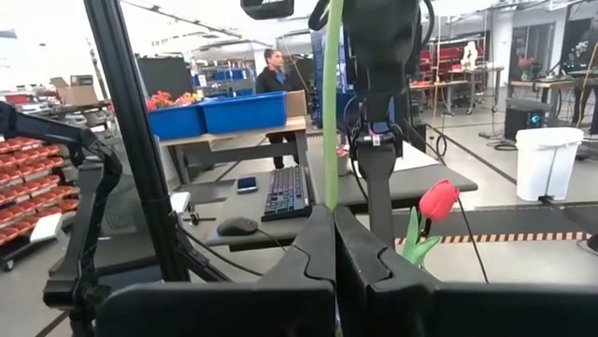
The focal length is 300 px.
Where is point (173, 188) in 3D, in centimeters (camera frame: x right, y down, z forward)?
(-120.9, 17.0, 279.5)

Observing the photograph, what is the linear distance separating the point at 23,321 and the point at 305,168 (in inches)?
85.59

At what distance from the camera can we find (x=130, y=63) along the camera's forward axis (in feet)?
1.372

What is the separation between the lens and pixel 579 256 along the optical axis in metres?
1.958

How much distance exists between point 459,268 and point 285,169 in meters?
1.484

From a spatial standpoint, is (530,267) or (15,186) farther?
(15,186)

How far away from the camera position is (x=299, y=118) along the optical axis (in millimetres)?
2310

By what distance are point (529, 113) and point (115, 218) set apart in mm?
4443

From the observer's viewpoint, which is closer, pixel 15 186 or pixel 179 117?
pixel 179 117

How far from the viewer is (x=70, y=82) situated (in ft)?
10.583

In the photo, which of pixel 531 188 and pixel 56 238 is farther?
pixel 531 188

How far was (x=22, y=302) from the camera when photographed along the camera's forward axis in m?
2.095

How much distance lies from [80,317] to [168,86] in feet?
11.991

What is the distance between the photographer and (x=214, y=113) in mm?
1974

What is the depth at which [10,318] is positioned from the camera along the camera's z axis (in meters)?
1.964

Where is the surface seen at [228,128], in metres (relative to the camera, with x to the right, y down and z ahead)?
(-0.501, -0.281, 2.027)

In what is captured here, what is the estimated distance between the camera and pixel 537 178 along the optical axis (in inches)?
102.81

